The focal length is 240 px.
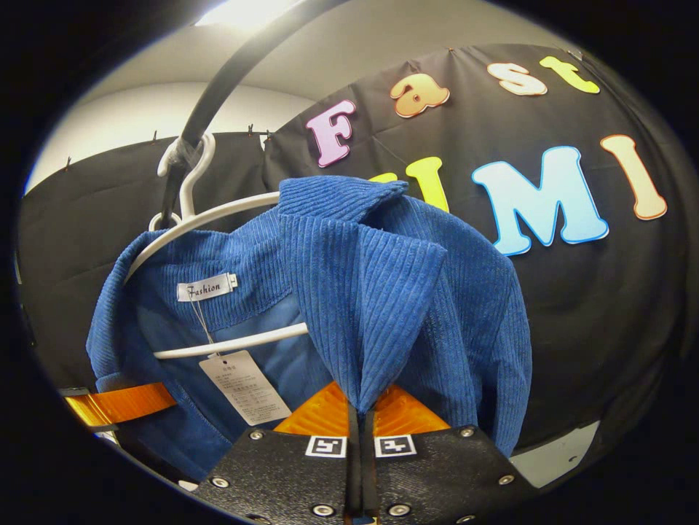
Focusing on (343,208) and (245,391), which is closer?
(343,208)

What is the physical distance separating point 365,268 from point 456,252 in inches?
2.57

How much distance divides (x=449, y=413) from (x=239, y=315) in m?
0.167

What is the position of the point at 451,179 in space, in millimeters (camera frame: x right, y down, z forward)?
(332, -313, 674)

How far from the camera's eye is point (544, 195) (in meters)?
0.461

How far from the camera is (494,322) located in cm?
13.1

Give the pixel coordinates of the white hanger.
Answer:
[213,211]

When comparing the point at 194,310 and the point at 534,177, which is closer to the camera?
the point at 194,310

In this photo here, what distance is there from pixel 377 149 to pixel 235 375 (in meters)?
0.951

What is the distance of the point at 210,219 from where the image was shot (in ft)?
0.447

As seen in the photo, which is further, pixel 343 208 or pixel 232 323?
pixel 232 323

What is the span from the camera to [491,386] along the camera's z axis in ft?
0.406

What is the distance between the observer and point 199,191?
3.141ft

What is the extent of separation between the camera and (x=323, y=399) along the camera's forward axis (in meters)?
0.099

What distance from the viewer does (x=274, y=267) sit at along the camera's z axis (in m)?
0.173

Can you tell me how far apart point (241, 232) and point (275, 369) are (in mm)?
137

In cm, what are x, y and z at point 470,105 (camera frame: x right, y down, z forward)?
(40.3, -61.9, 54.2)

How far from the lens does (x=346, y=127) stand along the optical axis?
0.892 meters
